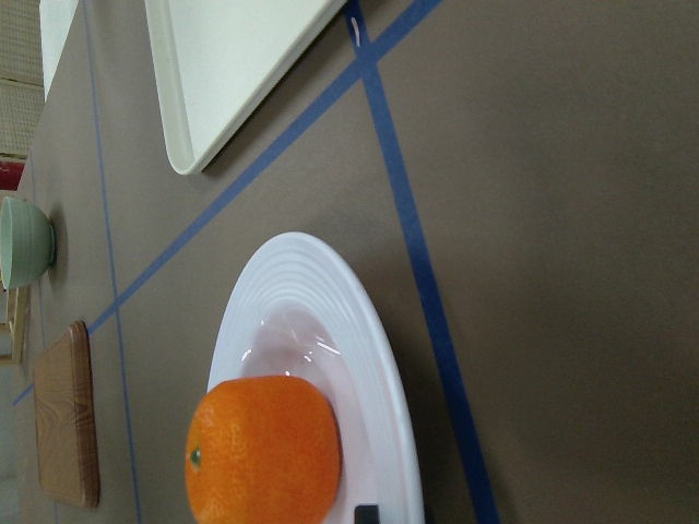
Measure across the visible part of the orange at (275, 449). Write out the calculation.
Physical span ≈ 5.9 cm
Endpoints: (187, 449), (340, 449)
Span in pixels = 340 - 187 = 153 px
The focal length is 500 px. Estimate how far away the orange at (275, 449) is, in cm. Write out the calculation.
Distance from the camera = focal length · physical span / span in pixels = 500 · 5.9 / 153 = 19.3 cm
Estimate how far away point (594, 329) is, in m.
0.151
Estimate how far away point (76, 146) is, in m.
0.636
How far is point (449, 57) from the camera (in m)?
0.191
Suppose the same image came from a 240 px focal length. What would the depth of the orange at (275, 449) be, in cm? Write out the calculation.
Distance from the camera = focal length · physical span / span in pixels = 240 · 5.9 / 153 = 9.3 cm
